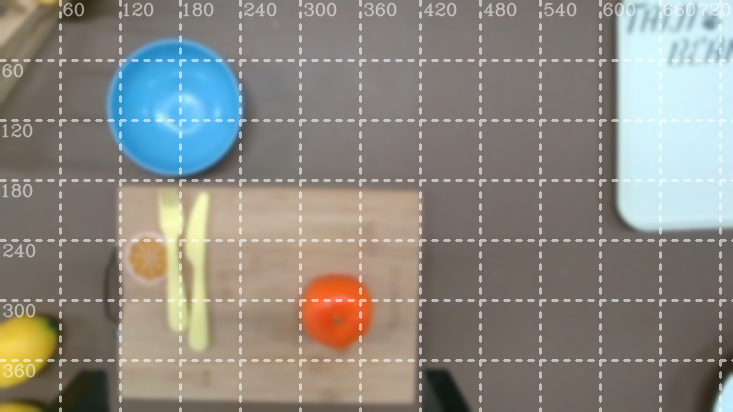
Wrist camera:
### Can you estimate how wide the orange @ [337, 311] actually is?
approx. 73 mm

